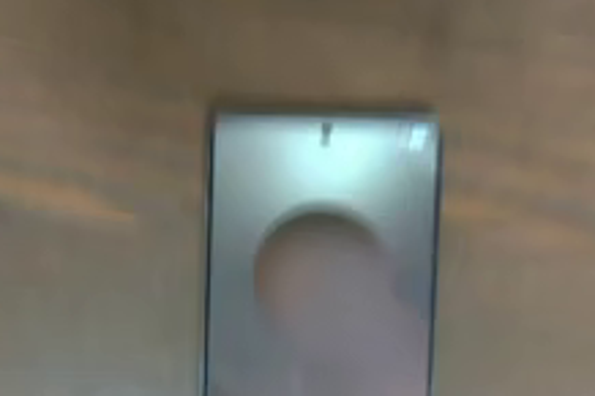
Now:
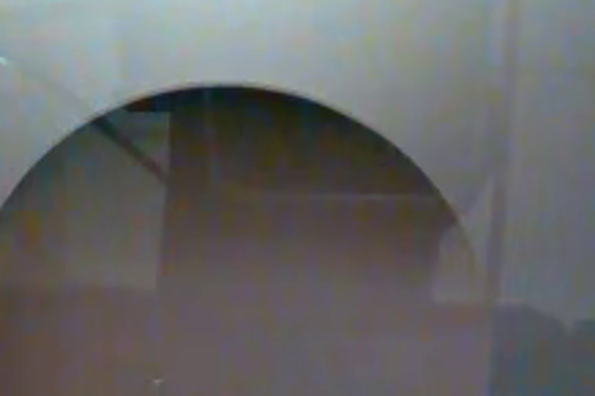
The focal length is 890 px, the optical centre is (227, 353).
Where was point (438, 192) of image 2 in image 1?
[366, 238]
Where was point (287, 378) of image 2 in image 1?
[327, 287]
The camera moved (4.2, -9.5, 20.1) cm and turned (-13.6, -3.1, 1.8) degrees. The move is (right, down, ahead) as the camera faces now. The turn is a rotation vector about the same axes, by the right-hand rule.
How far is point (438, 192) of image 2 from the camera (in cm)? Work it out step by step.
Match in image 1: (366, 238)
Lens distortion: small
Without the rotation = (366, 238) rotated by (13.6, 3.1, -1.8) degrees = (419, 4)
Disparity in y = 4 - 192 = -188 px
Pixels from centre = 4 - 353 = -349 px
Depth = (focal length × move down - pixels from centre × move ahead) / disparity = (890 × (-9.5) - (-349) × 20.1) / (-188) = (-8455 - (-7014.9)) / (-188) = -1440.1 / (-188) = 7.7 cm
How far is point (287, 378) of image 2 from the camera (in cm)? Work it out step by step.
Match in image 1: (327, 287)
Lens distortion: small
Without the rotation = (327, 287) rotated by (13.6, 3.1, -1.8) degrees = (377, 61)
Disparity in y = 61 - 378 = -317 px
Pixels from centre = 61 - 353 = -292 px
Depth = (focal length × move down - pixels from centre × move ahead) / disparity = (890 × (-9.5) - (-292) × 20.1) / (-317) = (-8455 - (-5869.2)) / (-317) = -2585.8 / (-317) = 8.2 cm
